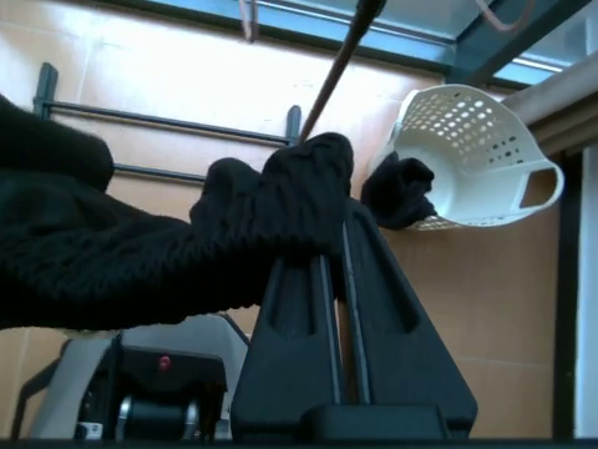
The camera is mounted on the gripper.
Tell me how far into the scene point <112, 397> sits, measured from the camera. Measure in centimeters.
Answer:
92.4
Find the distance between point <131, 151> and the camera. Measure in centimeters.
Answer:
123.1
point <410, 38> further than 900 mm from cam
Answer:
Yep.
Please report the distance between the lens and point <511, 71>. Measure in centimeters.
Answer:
144.1
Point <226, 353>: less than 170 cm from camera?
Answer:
Yep.
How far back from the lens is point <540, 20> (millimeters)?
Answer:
975
